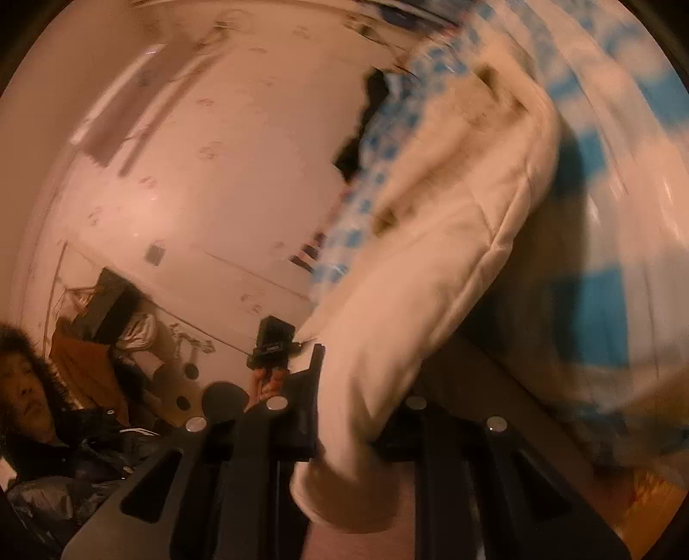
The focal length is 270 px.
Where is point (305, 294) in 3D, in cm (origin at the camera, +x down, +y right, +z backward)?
(2.5, -15.4, -103.2)

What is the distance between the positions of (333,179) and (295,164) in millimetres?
186

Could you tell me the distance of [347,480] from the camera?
0.217 feet

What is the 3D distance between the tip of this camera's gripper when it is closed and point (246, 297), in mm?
940

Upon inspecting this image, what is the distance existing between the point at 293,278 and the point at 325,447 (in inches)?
38.65

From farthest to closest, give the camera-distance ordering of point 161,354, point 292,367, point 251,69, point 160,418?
1. point 251,69
2. point 161,354
3. point 160,418
4. point 292,367

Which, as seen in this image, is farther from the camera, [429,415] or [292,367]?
[292,367]

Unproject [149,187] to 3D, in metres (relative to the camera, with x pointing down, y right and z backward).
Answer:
(-0.469, -0.916, -0.923)

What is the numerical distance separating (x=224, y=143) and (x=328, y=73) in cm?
73.3

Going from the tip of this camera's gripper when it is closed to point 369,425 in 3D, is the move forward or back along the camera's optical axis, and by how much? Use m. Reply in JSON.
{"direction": "back", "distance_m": 0.055}

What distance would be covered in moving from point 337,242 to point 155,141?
1134 mm

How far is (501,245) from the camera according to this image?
8.9 centimetres

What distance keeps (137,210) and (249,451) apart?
1319 mm

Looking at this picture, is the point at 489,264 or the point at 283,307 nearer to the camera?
the point at 489,264

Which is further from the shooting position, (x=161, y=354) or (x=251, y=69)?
(x=251, y=69)

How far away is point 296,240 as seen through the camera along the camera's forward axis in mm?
1045

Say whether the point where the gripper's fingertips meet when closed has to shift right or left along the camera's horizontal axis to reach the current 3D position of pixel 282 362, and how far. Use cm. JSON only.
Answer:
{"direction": "left", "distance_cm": 13.5}

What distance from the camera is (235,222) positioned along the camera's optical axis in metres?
1.005

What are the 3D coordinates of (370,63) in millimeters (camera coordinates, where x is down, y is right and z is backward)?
(-1303, 143, -1122)

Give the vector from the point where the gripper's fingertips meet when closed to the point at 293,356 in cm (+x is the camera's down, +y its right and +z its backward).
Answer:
(10.7, -10.9, -40.4)

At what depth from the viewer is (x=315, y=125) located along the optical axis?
1102 mm

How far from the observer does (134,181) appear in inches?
35.55

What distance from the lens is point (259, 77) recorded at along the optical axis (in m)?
1.063

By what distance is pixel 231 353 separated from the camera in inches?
37.54

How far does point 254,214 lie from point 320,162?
377mm

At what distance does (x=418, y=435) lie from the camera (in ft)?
0.228

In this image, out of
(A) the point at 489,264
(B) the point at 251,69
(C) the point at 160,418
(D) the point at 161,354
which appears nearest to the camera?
(A) the point at 489,264
